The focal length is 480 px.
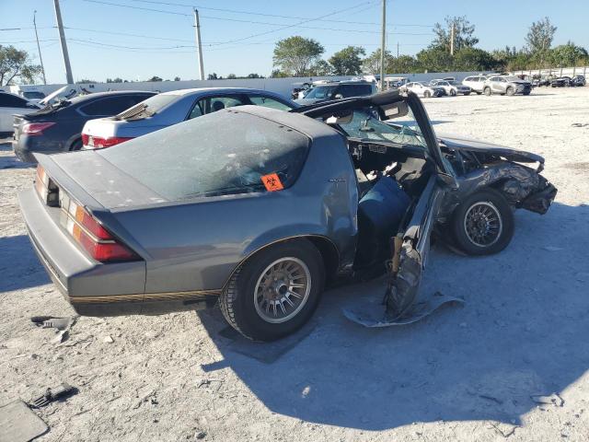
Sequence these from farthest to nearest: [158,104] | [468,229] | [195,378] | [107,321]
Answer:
[158,104] > [468,229] > [107,321] > [195,378]

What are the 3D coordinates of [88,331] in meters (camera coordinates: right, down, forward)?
(-1.46, 0.79, 3.42)

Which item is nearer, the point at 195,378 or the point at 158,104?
the point at 195,378

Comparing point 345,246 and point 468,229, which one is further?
point 468,229

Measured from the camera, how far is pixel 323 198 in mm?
3230

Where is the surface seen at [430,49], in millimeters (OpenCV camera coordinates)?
(22183, -28048, 78688)

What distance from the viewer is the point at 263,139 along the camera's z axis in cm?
344

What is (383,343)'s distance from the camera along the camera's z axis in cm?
329

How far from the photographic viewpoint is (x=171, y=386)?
283cm

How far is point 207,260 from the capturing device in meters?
2.79

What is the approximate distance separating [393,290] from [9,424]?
2408 millimetres

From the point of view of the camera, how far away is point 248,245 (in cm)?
287

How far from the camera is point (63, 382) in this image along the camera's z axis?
284 centimetres

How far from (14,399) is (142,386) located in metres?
0.68

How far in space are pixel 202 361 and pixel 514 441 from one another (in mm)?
1832

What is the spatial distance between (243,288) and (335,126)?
1.96m

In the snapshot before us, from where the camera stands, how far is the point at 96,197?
9.23 ft

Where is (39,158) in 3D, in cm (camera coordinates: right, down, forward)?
(-197, -48, 372)

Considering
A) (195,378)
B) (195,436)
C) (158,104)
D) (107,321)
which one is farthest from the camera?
(158,104)

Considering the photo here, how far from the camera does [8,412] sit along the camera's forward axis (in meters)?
2.57

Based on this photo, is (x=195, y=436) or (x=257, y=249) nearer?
(x=195, y=436)

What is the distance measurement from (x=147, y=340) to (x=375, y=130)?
288 centimetres

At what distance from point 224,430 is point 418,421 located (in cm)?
102
